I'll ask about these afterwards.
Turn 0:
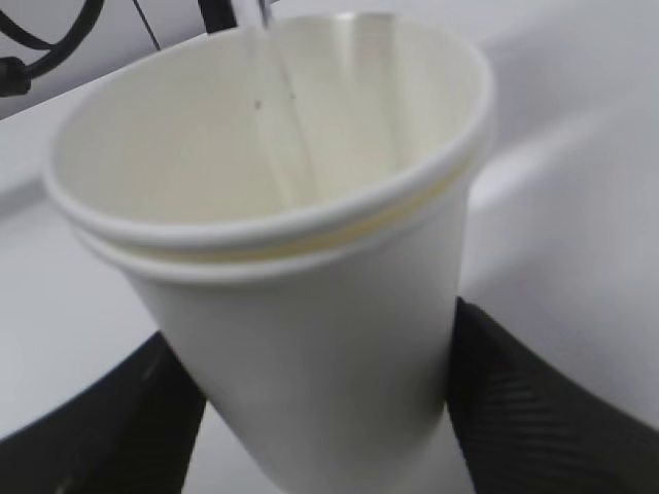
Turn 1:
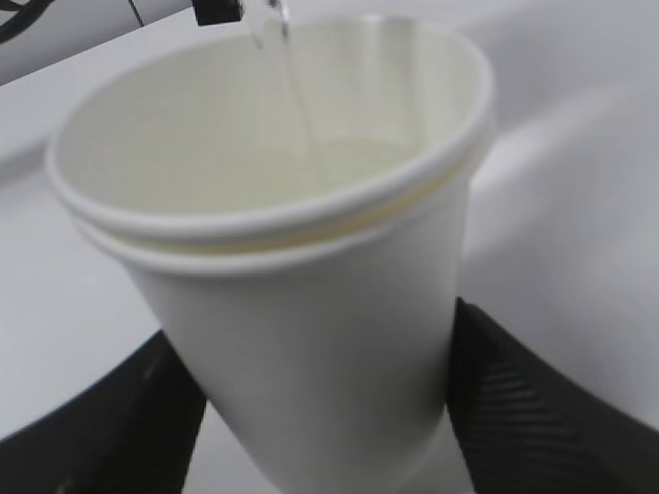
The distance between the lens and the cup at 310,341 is 7.5 cm.
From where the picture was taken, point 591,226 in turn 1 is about 20.0 cm away.
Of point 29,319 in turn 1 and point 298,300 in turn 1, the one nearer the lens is point 298,300 in turn 1.
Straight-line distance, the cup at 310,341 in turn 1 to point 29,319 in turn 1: 23.8 cm.
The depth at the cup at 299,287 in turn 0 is 7.0 cm.
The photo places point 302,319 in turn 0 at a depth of 7.5 cm.
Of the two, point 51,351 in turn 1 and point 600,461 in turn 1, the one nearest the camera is point 600,461 in turn 1.
